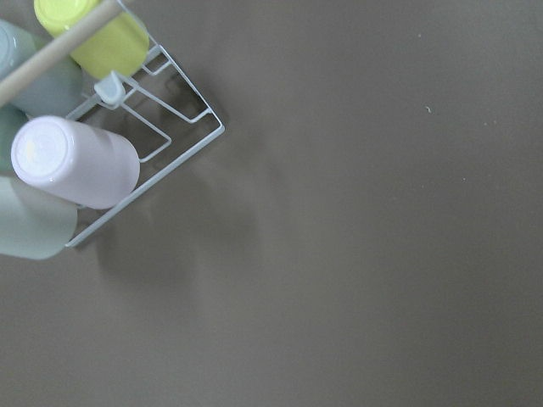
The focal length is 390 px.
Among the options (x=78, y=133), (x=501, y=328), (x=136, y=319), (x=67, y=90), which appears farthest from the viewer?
(x=136, y=319)

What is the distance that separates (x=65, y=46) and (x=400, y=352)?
40.5 cm

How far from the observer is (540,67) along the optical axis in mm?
420

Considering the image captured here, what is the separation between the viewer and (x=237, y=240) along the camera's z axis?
43.6 cm

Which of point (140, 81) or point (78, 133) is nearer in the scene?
point (78, 133)

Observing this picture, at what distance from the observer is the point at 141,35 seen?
14.14 inches

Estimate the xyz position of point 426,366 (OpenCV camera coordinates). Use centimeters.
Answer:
(15.5, 16.2, 39.6)

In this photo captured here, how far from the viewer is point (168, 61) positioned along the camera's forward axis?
0.469m

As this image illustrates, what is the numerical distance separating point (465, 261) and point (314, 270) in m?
0.154

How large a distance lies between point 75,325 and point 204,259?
166 mm

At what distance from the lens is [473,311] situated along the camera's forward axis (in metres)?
0.398

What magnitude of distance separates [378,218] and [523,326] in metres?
0.176

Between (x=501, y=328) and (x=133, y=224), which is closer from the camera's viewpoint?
(x=501, y=328)

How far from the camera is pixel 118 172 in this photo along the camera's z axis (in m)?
0.348

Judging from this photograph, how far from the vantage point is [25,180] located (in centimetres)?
30.0

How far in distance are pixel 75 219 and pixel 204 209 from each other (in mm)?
132

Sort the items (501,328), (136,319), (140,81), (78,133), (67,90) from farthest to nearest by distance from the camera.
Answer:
(140,81) → (136,319) → (501,328) → (67,90) → (78,133)

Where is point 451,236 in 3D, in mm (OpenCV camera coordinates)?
(187, 31, 409)

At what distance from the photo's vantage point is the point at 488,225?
0.406m

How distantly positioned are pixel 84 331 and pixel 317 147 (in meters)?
0.333

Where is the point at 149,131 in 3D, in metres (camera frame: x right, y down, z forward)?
(-0.143, -0.088, 0.463)

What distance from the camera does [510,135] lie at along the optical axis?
1.361 feet

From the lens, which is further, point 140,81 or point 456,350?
point 140,81
